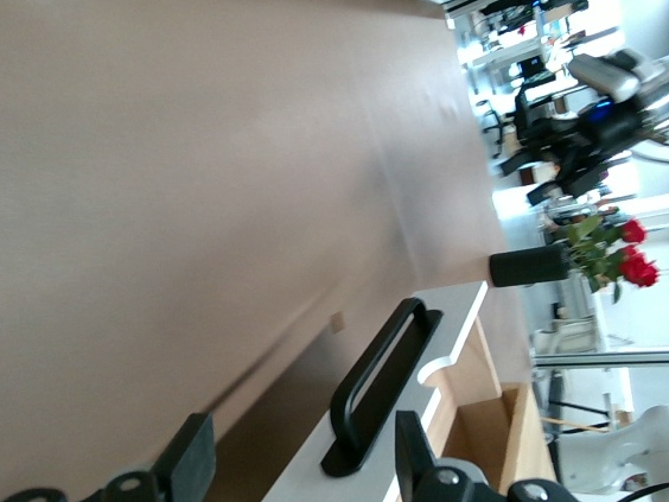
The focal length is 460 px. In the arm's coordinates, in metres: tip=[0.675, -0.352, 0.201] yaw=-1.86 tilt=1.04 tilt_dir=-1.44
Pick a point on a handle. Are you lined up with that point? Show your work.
Handle: pixel (378, 382)
Where the gripper would land, going straight down: (27, 417)
Offset right in the picture ≈ 0.173 m
Offset up in the picture ≈ 0.017 m
Picture right, in the arm's axes = (cos(yaw), sin(yaw)) = (cos(-1.86), sin(-1.86)) = (-0.285, -0.958)
Picture up, in the arm's axes = (-sin(yaw), cos(yaw)) = (0.958, -0.285)
Move = offset right * picture right + offset up * picture up = 0.173 * (-0.285, -0.958) + 0.017 * (0.958, -0.285) = (-0.033, -0.171) m
Target = tip + move = (0.675, -0.352) + (-0.033, -0.171) = (0.642, -0.523) m
Length of the move = sqrt((-0.033)^2 + (-0.171)^2) = 0.174 m
Lined up (within 0.02 m)? 0.174 >= 0.02, so no
